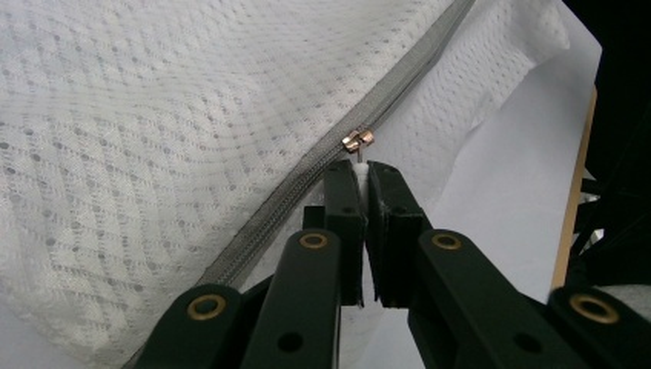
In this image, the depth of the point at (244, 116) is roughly 4.8 inches.
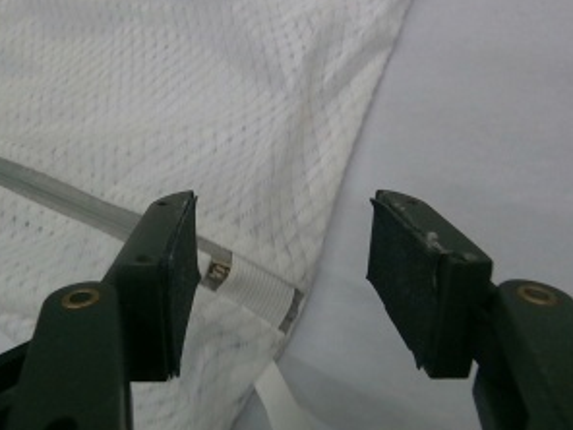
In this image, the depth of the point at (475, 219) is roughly 5.8 inches.
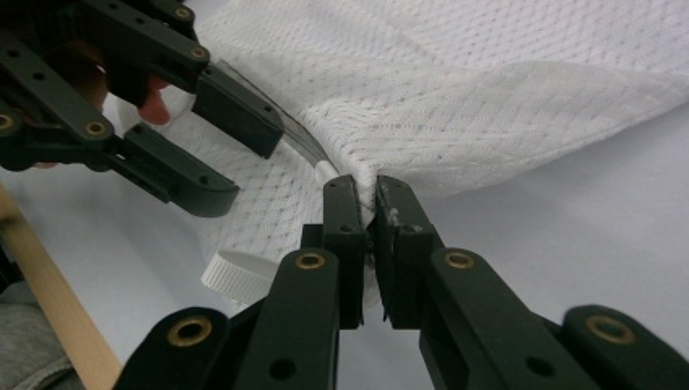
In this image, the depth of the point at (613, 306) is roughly 5.2 inches.
